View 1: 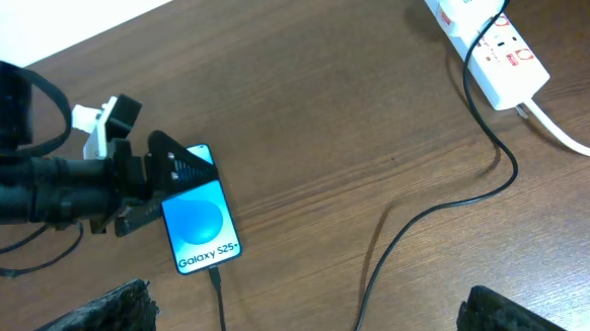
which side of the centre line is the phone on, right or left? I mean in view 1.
Left.
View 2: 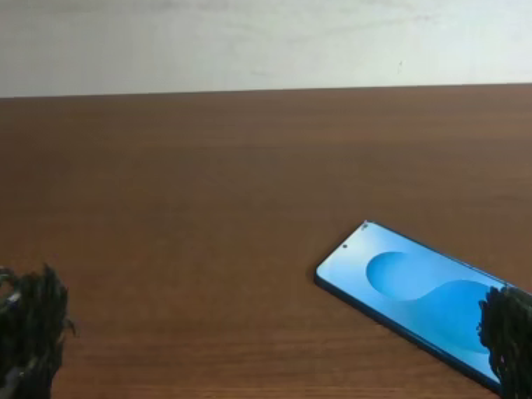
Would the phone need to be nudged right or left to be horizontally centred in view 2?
Left.
